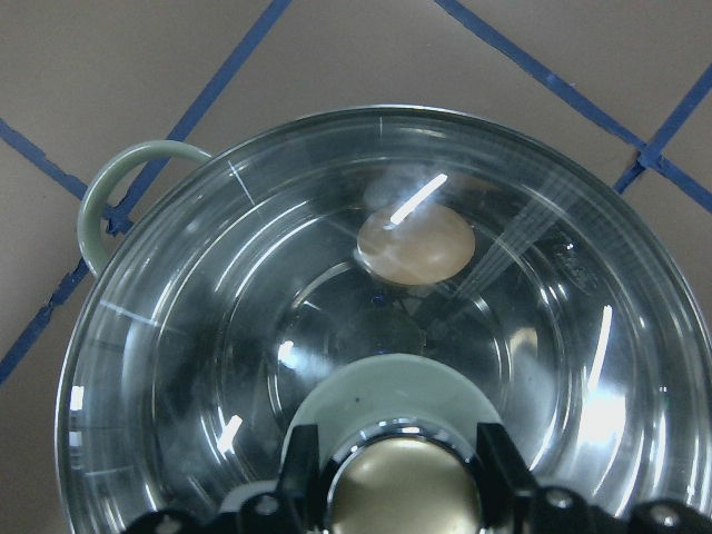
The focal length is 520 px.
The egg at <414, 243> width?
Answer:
6.0 cm
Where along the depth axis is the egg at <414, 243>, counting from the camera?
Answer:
26.3 cm
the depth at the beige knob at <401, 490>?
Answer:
13.3 cm
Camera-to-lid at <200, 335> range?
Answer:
23.7 cm
